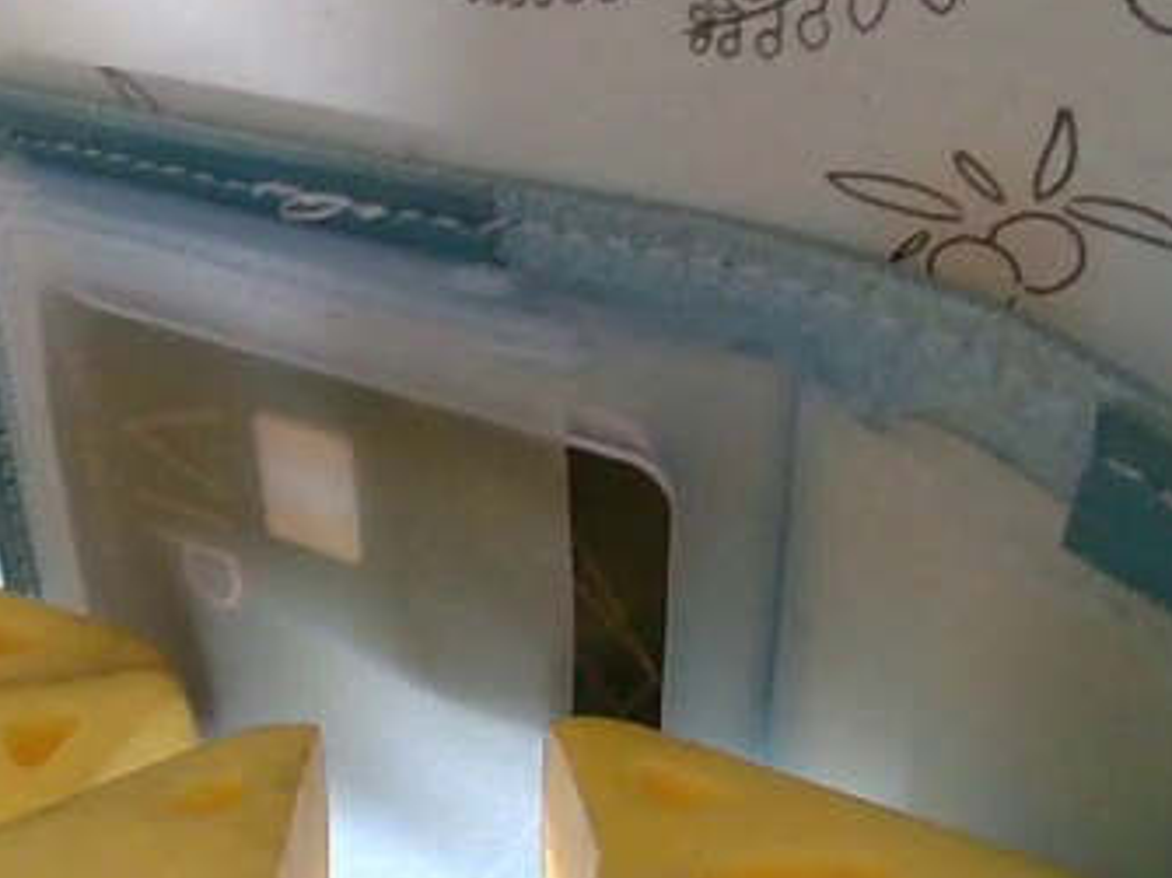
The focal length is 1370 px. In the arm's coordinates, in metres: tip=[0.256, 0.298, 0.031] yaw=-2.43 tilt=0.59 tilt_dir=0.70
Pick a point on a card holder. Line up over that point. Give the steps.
Card holder: at (295, 383)
Going straight down, the gripper lands at: (483, 727)
Gap right in the image ≈ -0.015 m
Gap up in the image ≈ 0.024 m
Image right, in the arm's axes = (cos(yaw), sin(yaw)) = (cos(-2.43), sin(-2.43)) = (-0.757, -0.653)
Image up, in the arm's axes = (-sin(yaw), cos(yaw)) = (0.653, -0.757)
Move = gap right × image right + gap up × image up = -0.015 × (-0.757, -0.653) + 0.024 × (0.653, -0.757) = (0.027, -0.008) m
New position = tip + move = (0.256, 0.298) + (0.027, -0.008) = (0.283, 0.290) m
Distance to move = √(0.027² + (-0.008)²) = 0.028 m
Lined up already (within 0.02 m)? 0.028 ≥ 0.02, so no
